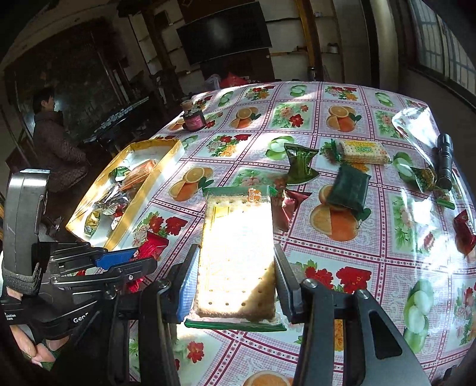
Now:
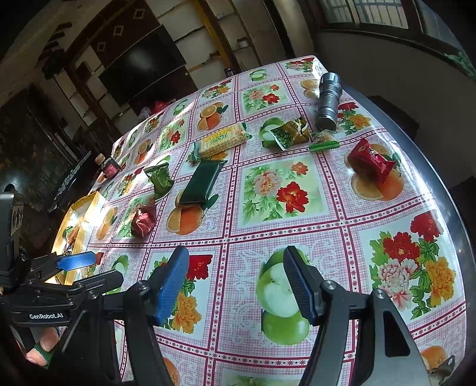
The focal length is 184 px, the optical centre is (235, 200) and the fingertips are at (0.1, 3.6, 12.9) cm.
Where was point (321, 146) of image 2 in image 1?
[444, 202]
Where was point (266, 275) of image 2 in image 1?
[411, 299]
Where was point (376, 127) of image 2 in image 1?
[468, 202]
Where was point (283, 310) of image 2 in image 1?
[416, 328]
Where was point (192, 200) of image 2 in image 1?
[346, 204]
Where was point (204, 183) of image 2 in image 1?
[358, 191]
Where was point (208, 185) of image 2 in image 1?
[363, 195]
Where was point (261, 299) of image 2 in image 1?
[406, 318]
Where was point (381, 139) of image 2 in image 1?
[470, 213]
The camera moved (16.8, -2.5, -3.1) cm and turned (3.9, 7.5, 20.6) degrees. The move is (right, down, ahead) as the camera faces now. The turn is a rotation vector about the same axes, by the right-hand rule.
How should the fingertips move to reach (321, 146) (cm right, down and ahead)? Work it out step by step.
In image 1: (444, 202)
Lens distortion: too large to triangulate
Depth by eye ≈ 20.4 cm
Right of the camera ≈ 10.7 cm
Down from the camera ≈ -6.8 cm
Offset = (right, down, depth) − fingertips = (10.7, -6.8, 20.4) − (0.1, 3.6, 12.9) = (10.6, -10.4, 7.5) cm
Would closing now pinch that exact spot? no
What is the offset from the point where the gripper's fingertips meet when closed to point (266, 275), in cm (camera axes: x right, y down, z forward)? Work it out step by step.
In image 1: (411, 299)
Lens distortion: too large to triangulate
Depth by eye ≈ 15.2 cm
Right of the camera ≈ 2.7 cm
Down from the camera ≈ 6.7 cm
Offset = (right, down, depth) − fingertips = (2.7, 6.7, 15.2) − (0.1, 3.6, 12.9) = (2.6, 3.1, 2.3) cm
Would closing now pinch that exact spot? no
